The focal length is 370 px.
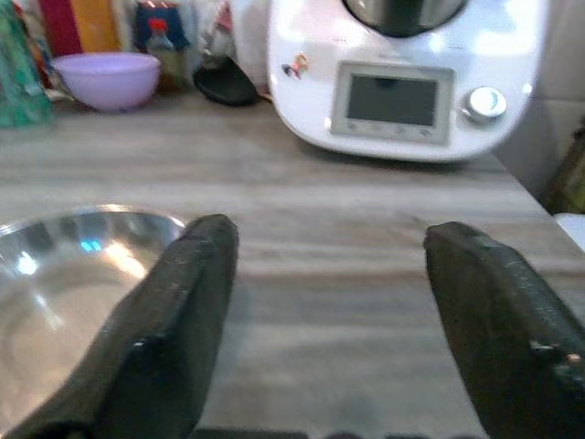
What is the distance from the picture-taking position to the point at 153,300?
62 millimetres

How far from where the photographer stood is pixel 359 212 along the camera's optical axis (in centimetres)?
31.9

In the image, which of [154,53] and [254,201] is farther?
[154,53]

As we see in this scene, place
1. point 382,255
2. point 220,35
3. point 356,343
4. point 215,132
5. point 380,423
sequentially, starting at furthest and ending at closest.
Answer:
point 220,35
point 215,132
point 382,255
point 356,343
point 380,423

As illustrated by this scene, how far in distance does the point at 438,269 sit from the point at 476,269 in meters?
0.020

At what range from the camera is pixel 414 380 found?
0.594 feet

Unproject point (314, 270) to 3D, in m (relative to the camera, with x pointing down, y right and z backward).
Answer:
(0.038, 0.016, -0.251)

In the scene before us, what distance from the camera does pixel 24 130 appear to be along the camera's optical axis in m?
0.465

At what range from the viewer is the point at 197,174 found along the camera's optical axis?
1.228 feet

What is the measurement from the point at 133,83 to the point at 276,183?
29.7cm

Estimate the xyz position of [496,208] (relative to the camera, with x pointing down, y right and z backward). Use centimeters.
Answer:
(-0.5, 18.7, -33.2)

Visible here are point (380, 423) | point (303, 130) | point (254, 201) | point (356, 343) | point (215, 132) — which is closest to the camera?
point (380, 423)

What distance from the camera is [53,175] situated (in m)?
0.362

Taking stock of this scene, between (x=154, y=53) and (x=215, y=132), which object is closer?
(x=215, y=132)

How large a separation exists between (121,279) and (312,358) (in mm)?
127

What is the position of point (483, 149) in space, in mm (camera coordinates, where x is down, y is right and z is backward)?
(-65, 194, -369)

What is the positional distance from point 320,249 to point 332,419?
0.414 feet

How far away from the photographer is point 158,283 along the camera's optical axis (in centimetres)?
6.5

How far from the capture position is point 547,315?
0.060 metres

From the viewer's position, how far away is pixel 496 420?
0.067 meters

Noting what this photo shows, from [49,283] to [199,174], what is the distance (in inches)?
7.11

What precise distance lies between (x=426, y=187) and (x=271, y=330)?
236 millimetres
